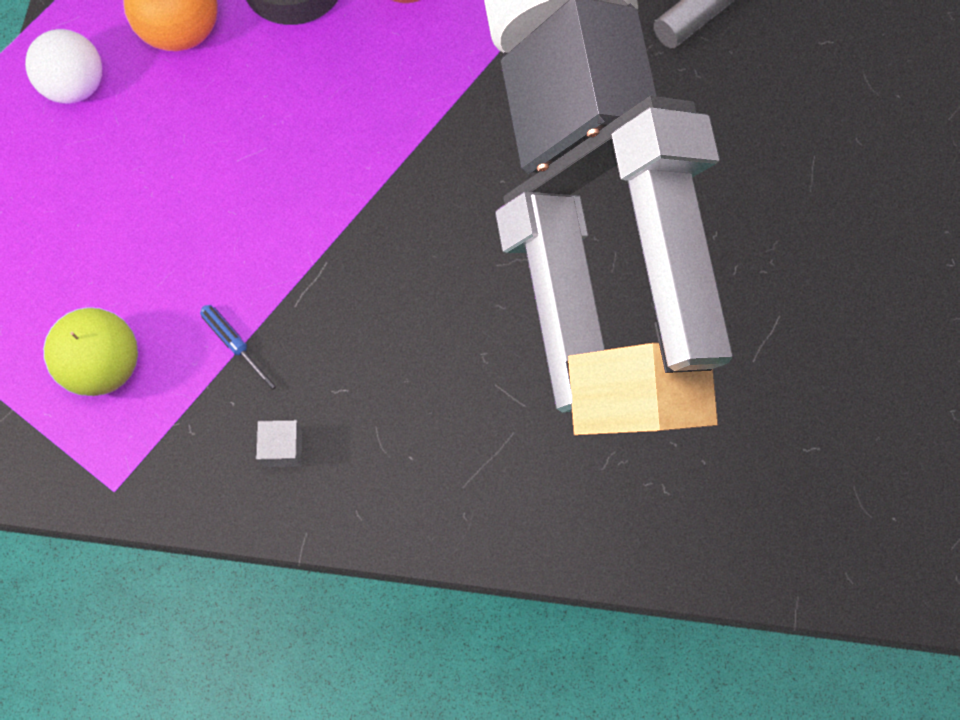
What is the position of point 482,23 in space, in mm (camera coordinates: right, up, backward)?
(2, 281, -916)

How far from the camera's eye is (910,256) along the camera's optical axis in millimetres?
848

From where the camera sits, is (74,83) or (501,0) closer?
(501,0)

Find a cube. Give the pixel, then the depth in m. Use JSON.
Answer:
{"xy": [279, 444], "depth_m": 0.775}

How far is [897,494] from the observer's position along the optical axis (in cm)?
78.9

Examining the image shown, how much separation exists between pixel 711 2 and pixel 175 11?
428 mm

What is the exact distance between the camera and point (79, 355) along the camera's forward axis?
2.507 feet

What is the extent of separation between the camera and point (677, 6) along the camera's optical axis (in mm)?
893

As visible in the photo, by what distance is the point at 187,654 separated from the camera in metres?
1.583

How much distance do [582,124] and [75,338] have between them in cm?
46.8

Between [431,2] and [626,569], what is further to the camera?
[431,2]

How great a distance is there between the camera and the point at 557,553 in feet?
2.550

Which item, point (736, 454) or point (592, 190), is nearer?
point (736, 454)

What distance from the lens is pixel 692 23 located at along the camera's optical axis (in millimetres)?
891

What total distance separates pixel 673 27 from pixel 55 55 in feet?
1.594

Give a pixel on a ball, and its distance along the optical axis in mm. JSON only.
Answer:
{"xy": [64, 66], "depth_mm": 846}

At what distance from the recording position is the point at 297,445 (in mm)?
783

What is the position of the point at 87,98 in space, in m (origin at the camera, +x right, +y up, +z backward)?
(-0.321, 0.214, -0.895)

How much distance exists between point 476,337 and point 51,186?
36.1 cm
